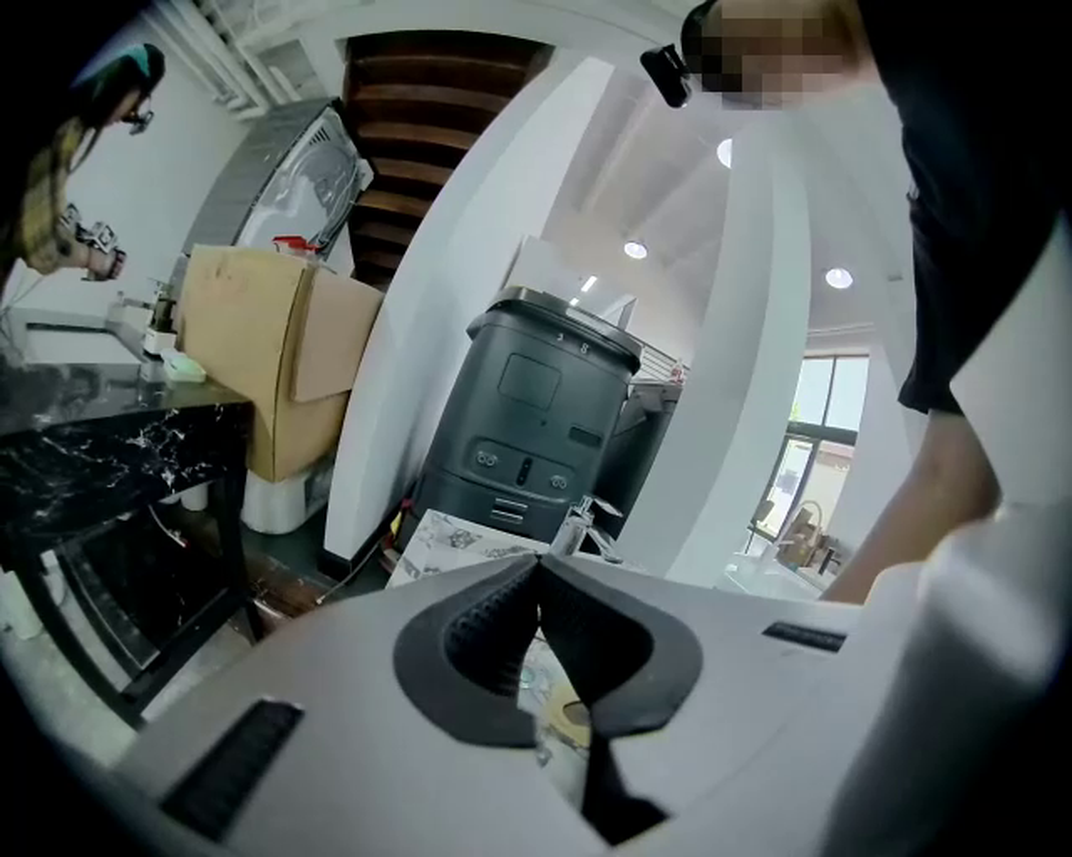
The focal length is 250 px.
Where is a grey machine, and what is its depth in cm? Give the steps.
Position in the image: (538, 419)
Endpoints: (444, 408), (602, 460)
Size in pixels = √((602 − 444)² + (460 − 408)²) = 166 px
Actual size ≈ 51.5 cm
Distance from the camera = focal length × actual size / size in pixels = 250 × 51.5 / 166 = 77.6 cm
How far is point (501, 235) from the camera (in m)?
0.985
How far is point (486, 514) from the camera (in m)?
0.731
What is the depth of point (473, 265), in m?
0.815
